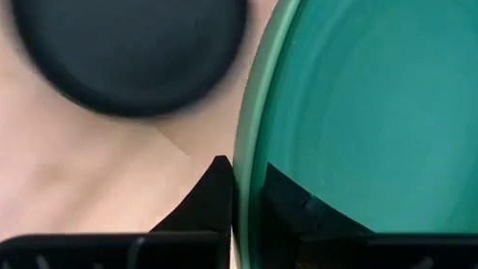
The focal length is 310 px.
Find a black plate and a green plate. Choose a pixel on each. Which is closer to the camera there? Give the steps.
Black plate: pixel (129, 8), depth: about 25.4 cm
Green plate: pixel (382, 113), depth: about 15.1 cm
Comparison: 15.1 < 25.4
Answer: green plate
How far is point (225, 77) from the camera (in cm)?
30.6
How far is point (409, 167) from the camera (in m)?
0.166
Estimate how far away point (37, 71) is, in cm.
22.4
